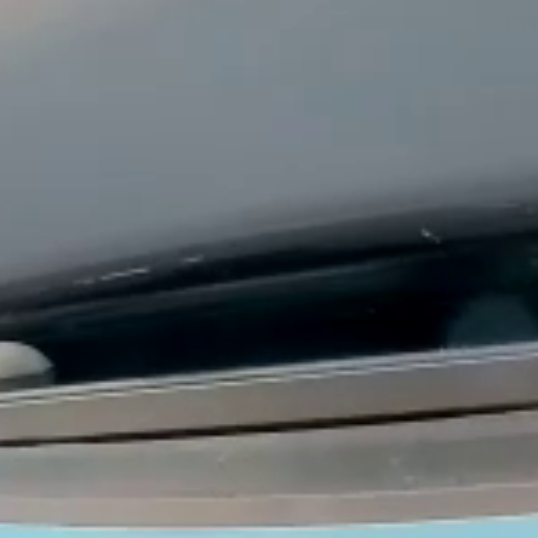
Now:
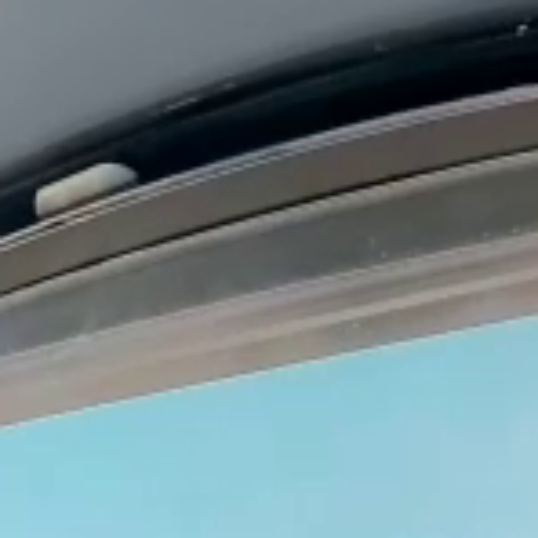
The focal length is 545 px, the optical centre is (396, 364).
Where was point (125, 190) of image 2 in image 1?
[31, 390]
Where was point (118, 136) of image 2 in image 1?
[41, 307]
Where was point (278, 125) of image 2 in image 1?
[256, 336]
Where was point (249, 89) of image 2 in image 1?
[222, 272]
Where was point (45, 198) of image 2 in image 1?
out of view
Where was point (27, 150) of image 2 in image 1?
out of view
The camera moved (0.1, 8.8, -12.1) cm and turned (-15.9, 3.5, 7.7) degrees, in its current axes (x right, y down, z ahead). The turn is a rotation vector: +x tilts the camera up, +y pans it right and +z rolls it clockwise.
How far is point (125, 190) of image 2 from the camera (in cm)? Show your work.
In image 1: (31, 390)
Lens distortion: too large to triangulate
Estimated depth: about 32.3 cm
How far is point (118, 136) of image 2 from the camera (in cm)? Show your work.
In image 1: (41, 307)
Lens distortion: too large to triangulate
Estimated depth: about 32.3 cm
